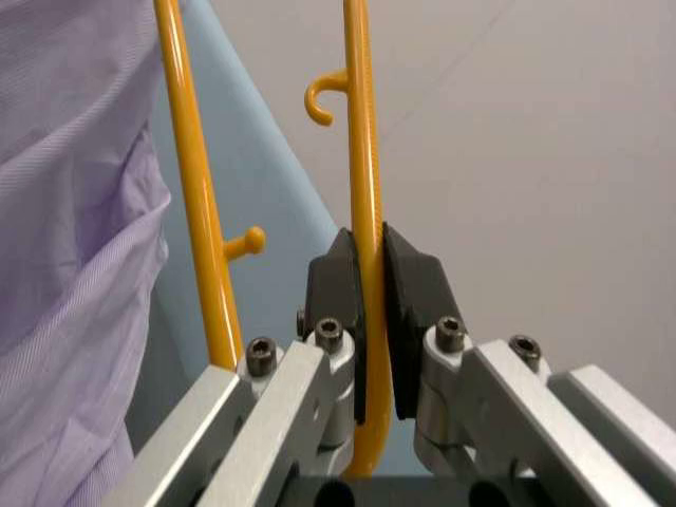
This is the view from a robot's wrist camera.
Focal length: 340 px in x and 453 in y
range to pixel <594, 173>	67.2 cm
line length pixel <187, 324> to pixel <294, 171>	34.0 cm
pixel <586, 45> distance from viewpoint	70.6 cm
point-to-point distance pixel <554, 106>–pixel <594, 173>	13.0 cm
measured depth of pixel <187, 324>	73.4 cm
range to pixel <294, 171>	76.3 cm
